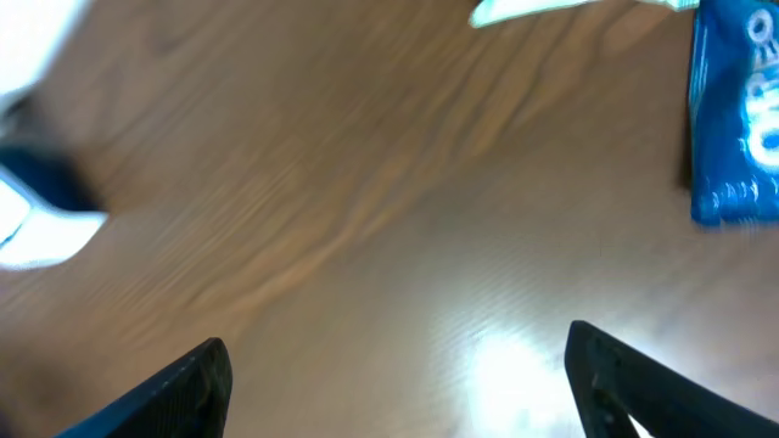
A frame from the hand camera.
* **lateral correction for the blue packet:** right
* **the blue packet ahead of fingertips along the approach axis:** 165 mm
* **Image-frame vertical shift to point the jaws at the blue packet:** up
